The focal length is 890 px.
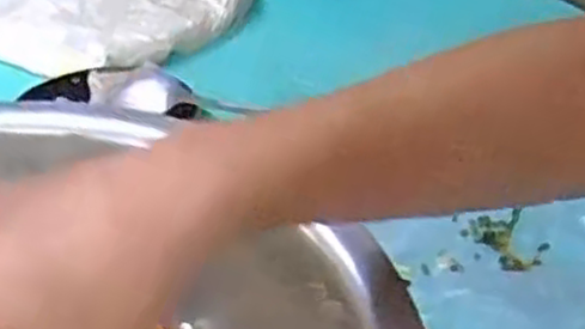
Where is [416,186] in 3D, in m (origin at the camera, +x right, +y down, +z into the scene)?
(0.044, 0.007, 0.317)

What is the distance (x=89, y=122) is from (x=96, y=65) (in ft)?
0.949

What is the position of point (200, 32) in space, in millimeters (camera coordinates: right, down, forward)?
(-80, -114, 763)

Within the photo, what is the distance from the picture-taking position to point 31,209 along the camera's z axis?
26.8 cm

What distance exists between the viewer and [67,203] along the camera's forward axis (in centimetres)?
26.8

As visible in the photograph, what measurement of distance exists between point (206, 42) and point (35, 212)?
51.1 cm

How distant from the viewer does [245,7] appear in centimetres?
80.1

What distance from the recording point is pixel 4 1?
2.501 feet

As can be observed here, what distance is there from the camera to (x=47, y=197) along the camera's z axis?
0.884ft

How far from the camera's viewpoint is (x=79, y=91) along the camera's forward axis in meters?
0.672

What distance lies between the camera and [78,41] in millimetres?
718

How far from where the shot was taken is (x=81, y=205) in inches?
10.51

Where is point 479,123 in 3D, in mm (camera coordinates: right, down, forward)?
(68, -15, 324)

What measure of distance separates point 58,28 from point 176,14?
0.100m

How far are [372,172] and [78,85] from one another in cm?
42.2

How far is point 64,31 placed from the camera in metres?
0.725
